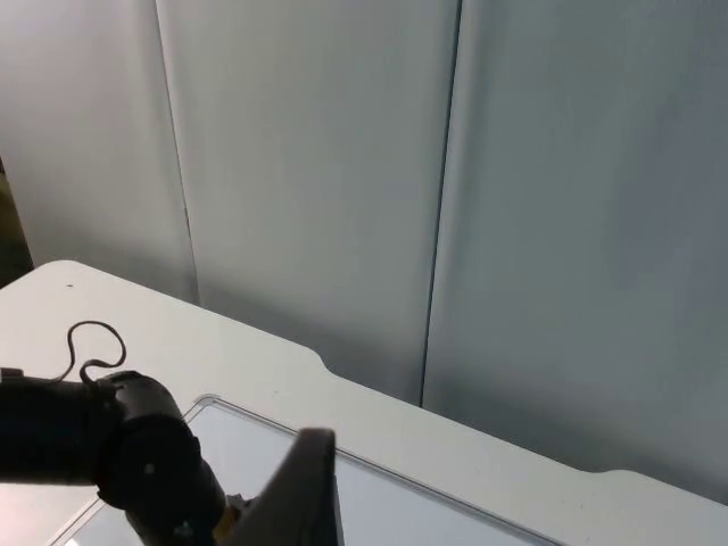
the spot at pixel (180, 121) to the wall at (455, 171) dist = 15.1 in
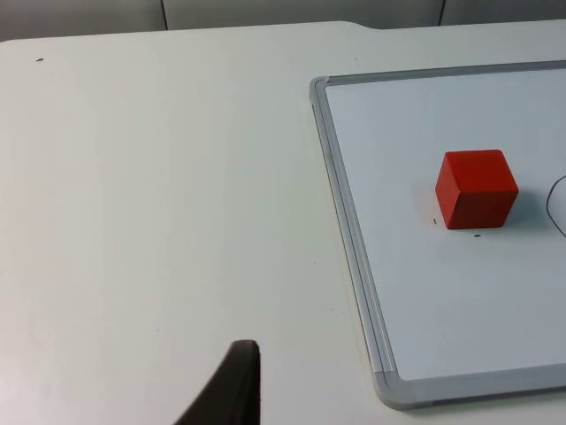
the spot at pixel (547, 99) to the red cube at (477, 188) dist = 9.4 in
